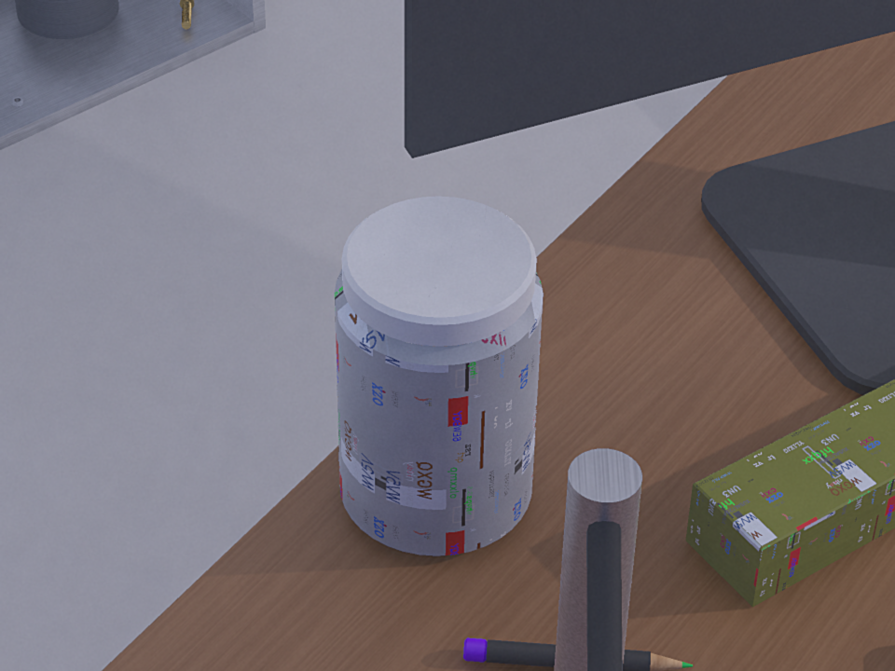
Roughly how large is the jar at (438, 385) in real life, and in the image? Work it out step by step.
Physical span ≈ 14.9 cm
Edge pixels: (438, 197), (438, 554)
Span in pixels = 554 - 197 = 357 px
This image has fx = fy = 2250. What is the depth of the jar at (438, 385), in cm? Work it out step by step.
Distance = focal length * physical span / span in pixels = 2250 * 14.9 / 357 = 93.9 cm
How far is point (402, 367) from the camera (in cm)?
86.4
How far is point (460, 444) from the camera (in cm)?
89.0
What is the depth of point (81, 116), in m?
2.270
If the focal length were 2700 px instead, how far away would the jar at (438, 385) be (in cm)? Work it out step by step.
Distance = focal length * physical span / span in pixels = 2700 * 14.9 / 357 = 112.7 cm
